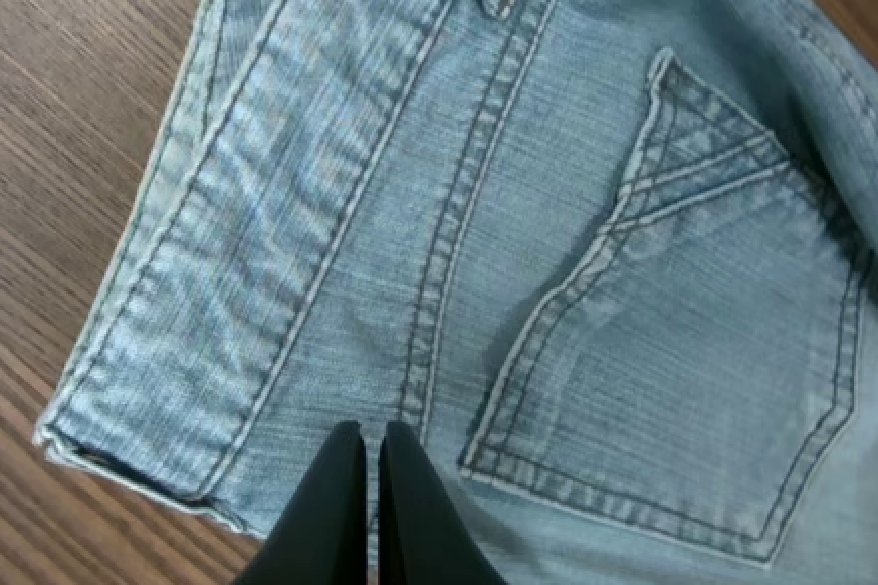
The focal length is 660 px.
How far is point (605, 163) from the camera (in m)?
0.178
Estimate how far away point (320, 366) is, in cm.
15.5
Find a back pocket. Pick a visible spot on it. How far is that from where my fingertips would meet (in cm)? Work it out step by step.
Where the fingertips would meet: at (371, 455), depth ≈ 9.5 cm
Back pocket: at (670, 403), depth ≈ 19.7 cm
Forward = object depth − fingertip depth = 19.7 − 9.5 = 10.2 cm
Right of the fingertips ≈ 9.0 cm
Down from the fingertips ≈ 2.0 cm
Straight-line distance = √(forward² + right² + down²) = √(10.2² + 9.0² + 2.0²) = 13.7 cm
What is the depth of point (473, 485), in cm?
17.4
